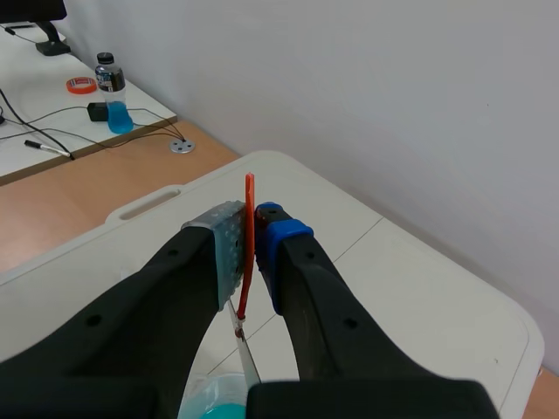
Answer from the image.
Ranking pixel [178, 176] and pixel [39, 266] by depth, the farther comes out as pixel [178, 176].
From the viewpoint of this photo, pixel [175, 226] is 51.4 centimeters away.
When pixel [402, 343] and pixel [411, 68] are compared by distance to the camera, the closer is pixel [402, 343].
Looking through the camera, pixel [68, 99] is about 108.4 centimeters away.
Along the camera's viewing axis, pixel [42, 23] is 123.7 centimeters out.
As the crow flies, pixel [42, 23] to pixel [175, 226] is 124.5 centimeters.
